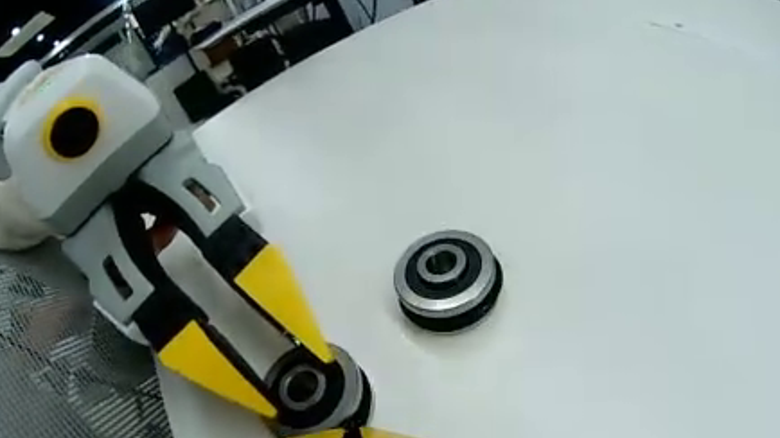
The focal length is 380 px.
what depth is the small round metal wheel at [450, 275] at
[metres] 0.138
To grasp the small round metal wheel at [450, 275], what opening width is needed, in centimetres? 4.1
